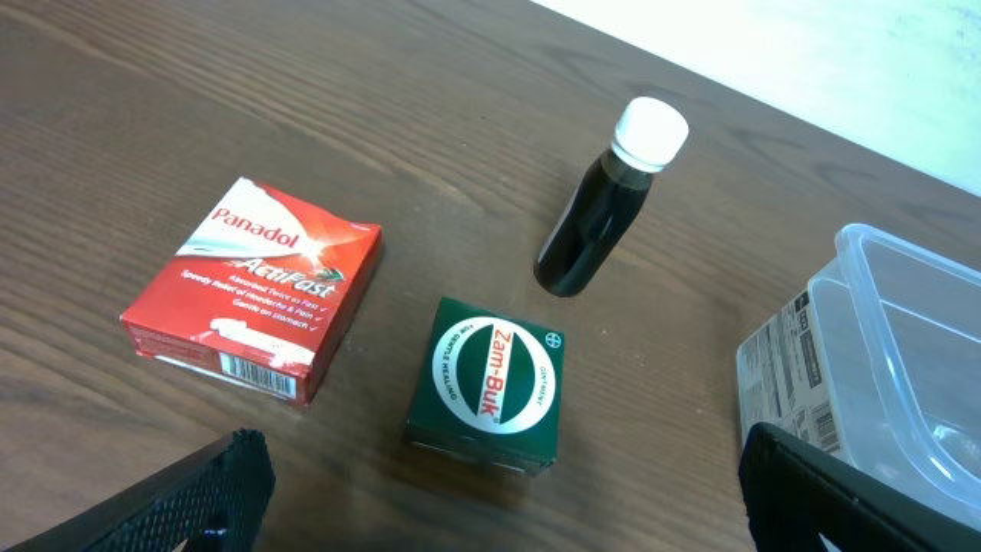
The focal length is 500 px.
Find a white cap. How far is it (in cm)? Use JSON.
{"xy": [652, 128], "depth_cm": 21.8}
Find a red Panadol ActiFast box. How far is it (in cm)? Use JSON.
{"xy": [239, 315], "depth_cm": 19.4}
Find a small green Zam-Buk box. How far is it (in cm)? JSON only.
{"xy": [488, 391], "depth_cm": 21.1}
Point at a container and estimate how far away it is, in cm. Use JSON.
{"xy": [860, 365], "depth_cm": 21.1}
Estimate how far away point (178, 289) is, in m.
0.19
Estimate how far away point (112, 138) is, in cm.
26.4
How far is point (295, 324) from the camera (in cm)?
19.8
